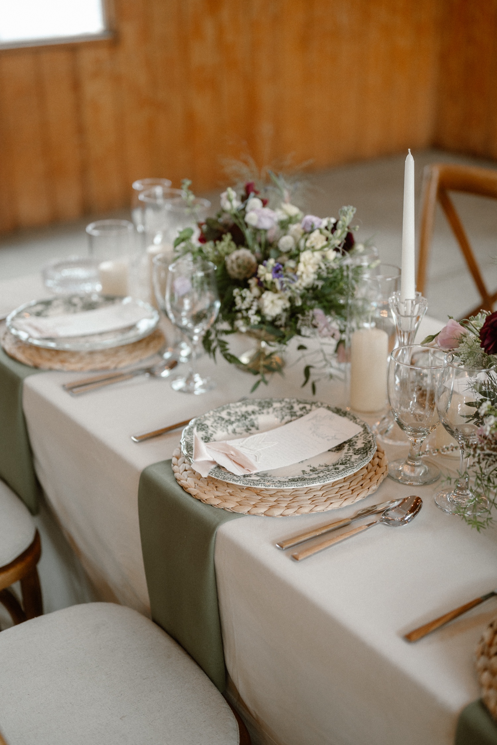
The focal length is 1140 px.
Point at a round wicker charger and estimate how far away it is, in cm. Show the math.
Position in the image: (281, 495)
Endpoints: (180, 485), (376, 488)
Size in pixels = √((376 - 180)² + (488 - 485)²) = 196 px
Physical size ≈ 27.1 cm
Distance = focal length · physical size / size in pixels = 1140 · 27.1 / 196 = 157.6 cm
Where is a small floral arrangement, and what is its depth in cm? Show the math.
Position in the image: (274, 269)
Endpoints: (238, 190), (307, 378)
Size in pixels = √((307 - 238)² + (378 - 190)²) = 200 px
Physical size ≈ 33.6 cm
Distance = focal length · physical size / size in pixels = 1140 · 33.6 / 200 = 191.5 cm
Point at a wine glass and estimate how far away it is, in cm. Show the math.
Position in the image: (462, 430)
Endpoints: (456, 357), (462, 513)
Size in pixels = √((462 - 456)² + (513 - 357)²) = 156 px
Physical size ≈ 20.6 cm
Distance = focal length · physical size / size in pixels = 1140 · 20.6 / 156 = 150.5 cm
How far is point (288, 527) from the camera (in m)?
1.526
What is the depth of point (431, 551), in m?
1.477
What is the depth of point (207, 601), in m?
1.571
